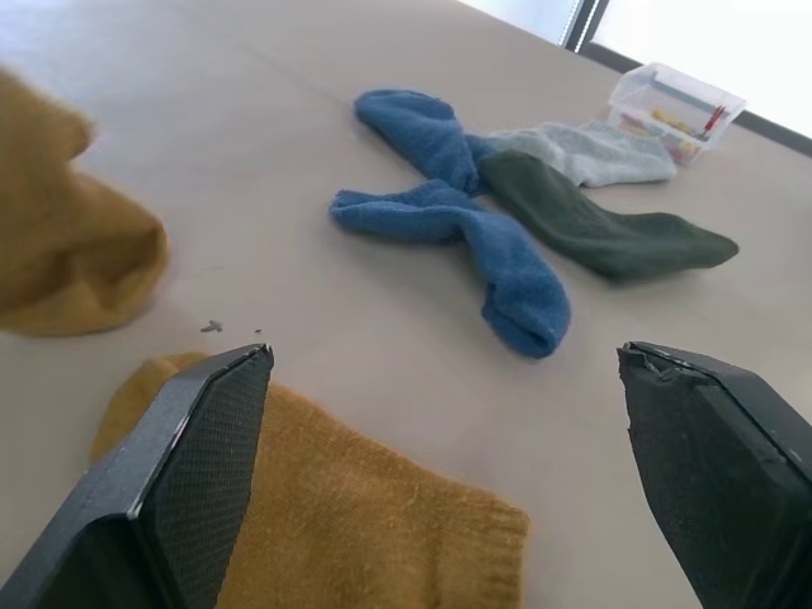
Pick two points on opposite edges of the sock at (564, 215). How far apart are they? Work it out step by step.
Real size: about 13.4 cm
Opposite edges: (488, 184), (690, 267)
Size in pixels = sqrt((690 - 488)^2 + (267 - 184)^2) = 218 px
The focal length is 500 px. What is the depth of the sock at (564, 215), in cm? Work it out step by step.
Depth = focal length * real size / size in pixels = 500 * 13.4 / 218 = 30.7 cm
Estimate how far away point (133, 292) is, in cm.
21.4
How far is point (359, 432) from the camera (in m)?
0.192
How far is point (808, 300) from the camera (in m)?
0.332
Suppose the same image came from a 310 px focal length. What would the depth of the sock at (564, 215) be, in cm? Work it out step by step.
Depth = focal length * real size / size in pixels = 310 * 13.4 / 218 = 19.1 cm
